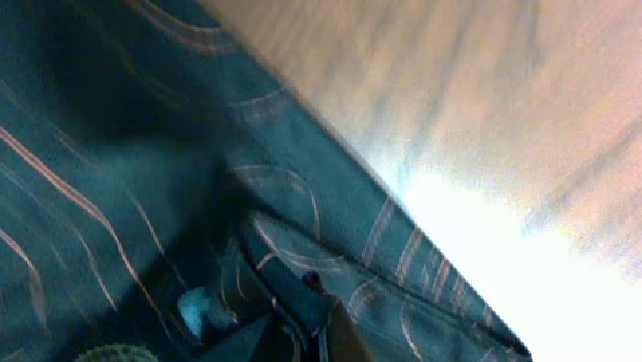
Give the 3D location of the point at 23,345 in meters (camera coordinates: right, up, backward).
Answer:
(-0.101, -0.056, -0.144)

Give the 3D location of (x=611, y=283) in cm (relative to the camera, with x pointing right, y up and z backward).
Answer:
(11.6, -4.1, -17.7)

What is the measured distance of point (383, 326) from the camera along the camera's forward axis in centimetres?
16.5

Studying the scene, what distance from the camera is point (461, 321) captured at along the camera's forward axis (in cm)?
17.0

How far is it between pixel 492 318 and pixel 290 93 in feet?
0.385

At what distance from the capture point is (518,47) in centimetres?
14.6

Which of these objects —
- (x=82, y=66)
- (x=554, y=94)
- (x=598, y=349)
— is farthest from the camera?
(x=598, y=349)

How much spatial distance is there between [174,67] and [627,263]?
0.185 meters

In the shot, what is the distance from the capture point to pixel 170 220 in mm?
143

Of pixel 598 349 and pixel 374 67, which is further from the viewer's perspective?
pixel 598 349

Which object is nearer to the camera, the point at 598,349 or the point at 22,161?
the point at 22,161

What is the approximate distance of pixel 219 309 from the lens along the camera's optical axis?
0.489 ft

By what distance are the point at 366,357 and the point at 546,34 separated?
128 mm

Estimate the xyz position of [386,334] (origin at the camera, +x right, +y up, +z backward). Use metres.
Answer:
(0.025, -0.058, -0.165)

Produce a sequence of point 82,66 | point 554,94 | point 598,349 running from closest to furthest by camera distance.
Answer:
point 82,66 < point 554,94 < point 598,349

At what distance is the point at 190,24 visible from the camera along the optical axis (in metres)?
0.128

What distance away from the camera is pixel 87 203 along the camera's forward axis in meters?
0.136

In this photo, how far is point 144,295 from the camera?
14.6 centimetres

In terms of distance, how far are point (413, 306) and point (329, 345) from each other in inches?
3.83

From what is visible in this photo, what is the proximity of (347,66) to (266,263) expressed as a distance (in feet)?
0.231

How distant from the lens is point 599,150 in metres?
0.161

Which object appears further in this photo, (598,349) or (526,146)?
(598,349)

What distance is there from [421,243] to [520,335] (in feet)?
0.202
